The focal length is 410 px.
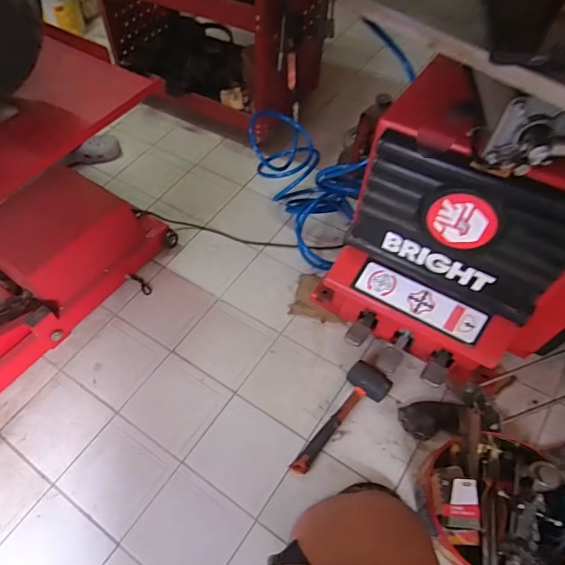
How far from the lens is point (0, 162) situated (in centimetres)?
66.3

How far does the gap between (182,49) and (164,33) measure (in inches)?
6.59

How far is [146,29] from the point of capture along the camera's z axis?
65.04 inches

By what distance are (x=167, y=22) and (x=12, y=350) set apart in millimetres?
1449

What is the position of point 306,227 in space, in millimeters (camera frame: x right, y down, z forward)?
(62, -150, 1249)

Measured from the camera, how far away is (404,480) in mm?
836

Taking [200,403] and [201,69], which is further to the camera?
[201,69]

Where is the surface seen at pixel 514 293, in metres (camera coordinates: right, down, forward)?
(0.372, 0.025, 0.723)

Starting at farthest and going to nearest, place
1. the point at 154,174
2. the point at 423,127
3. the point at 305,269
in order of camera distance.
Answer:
the point at 154,174 → the point at 305,269 → the point at 423,127

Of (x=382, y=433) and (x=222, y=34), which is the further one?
(x=222, y=34)

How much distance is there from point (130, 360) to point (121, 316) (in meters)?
0.133

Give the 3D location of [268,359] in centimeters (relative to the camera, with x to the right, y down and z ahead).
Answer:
(-3.9, 19.3, 99.1)

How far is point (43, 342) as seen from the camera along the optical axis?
0.939 m

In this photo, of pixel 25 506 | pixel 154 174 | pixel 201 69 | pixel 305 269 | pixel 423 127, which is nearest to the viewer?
pixel 423 127

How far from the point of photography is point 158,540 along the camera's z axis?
722mm

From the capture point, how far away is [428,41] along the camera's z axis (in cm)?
47.8

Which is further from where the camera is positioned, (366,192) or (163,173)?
(163,173)

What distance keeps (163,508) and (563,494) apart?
76.3 cm

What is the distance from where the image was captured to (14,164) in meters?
0.668

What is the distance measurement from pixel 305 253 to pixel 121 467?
712 millimetres

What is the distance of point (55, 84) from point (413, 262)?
29.51 inches

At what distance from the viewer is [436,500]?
74.2cm

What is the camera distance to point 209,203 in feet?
4.341
